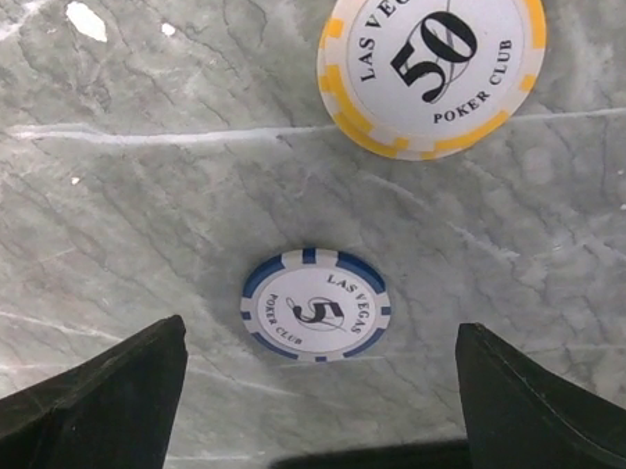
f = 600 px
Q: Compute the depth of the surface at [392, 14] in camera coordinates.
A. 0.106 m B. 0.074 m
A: A.
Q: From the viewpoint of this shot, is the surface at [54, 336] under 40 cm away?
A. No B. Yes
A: B.
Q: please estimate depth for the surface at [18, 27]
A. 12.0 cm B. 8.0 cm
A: A.
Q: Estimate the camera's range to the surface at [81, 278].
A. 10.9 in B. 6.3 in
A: B.
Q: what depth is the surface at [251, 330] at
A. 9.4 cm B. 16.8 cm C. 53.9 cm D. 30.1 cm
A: B.
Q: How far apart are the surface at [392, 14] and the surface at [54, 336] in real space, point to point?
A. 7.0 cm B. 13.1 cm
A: B.
